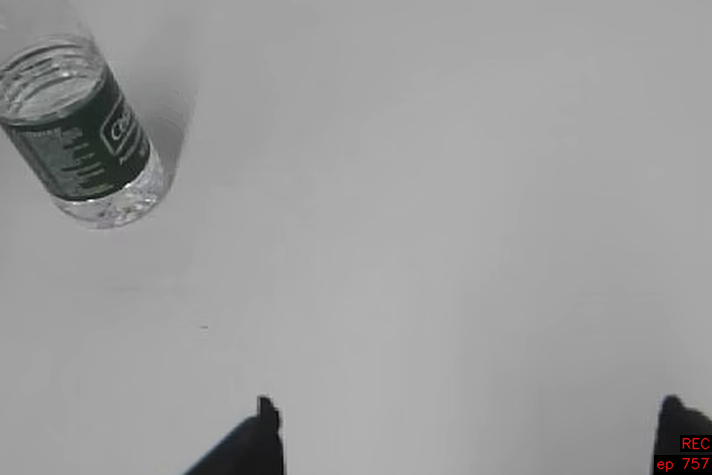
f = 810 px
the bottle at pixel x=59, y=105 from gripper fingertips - 35.2 cm.
